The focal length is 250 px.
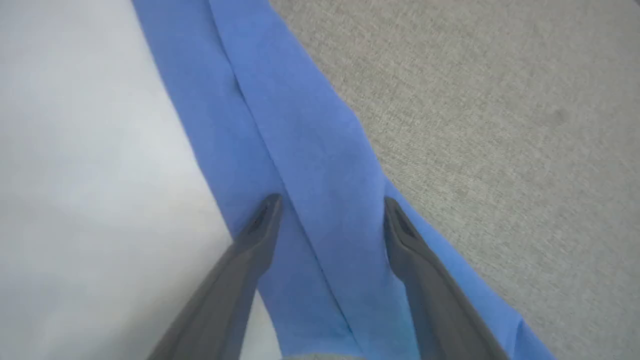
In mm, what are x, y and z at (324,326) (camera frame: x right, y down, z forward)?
(1, 60, 101)

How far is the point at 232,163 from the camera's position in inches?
3.85

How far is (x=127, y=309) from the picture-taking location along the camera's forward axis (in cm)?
8.6

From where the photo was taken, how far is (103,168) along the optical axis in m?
0.086

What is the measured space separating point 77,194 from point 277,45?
9.1cm

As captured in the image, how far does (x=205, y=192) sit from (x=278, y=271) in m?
0.042

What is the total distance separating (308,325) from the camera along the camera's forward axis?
3.93 inches

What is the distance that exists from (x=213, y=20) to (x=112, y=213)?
82 millimetres

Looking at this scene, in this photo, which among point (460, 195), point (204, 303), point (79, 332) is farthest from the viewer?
point (460, 195)

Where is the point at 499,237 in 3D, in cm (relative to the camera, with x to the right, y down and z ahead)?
(8.6, 2.8, 11.8)

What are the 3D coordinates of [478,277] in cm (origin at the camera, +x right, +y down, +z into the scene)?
(7.3, 4.6, 11.4)

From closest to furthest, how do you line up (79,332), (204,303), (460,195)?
(204,303), (79,332), (460,195)

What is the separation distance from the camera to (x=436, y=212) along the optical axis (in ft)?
0.367

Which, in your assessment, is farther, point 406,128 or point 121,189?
point 406,128

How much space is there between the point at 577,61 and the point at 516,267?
0.129 metres

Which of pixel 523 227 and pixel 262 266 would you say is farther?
pixel 523 227

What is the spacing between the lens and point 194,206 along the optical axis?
9.4cm

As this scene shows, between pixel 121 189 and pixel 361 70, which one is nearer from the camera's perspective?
pixel 121 189

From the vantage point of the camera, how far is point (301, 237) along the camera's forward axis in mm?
103

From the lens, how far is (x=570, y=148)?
132mm

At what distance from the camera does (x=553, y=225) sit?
12.6cm

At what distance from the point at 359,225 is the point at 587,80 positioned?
168 mm

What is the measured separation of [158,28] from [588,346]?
26.7 centimetres
